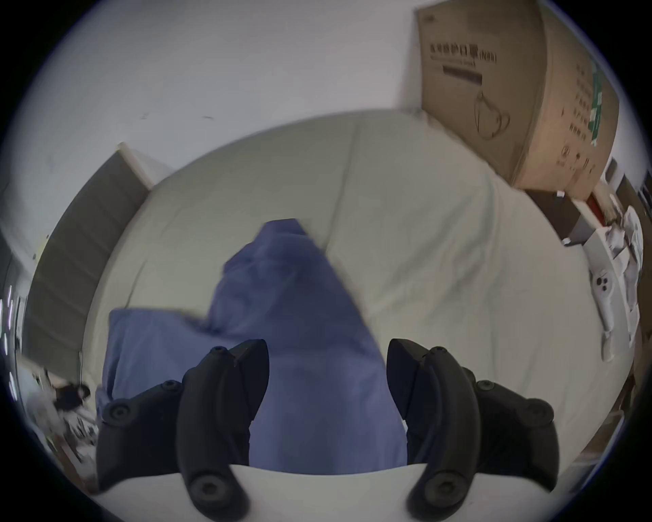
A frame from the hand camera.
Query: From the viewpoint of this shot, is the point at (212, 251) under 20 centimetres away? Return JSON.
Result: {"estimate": false}
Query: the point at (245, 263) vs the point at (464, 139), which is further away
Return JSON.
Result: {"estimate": "point at (464, 139)"}
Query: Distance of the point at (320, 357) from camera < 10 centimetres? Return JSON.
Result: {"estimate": false}
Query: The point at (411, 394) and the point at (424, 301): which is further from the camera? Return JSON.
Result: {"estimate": "point at (424, 301)"}
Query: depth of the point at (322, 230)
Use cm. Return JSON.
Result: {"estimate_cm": 28.7}
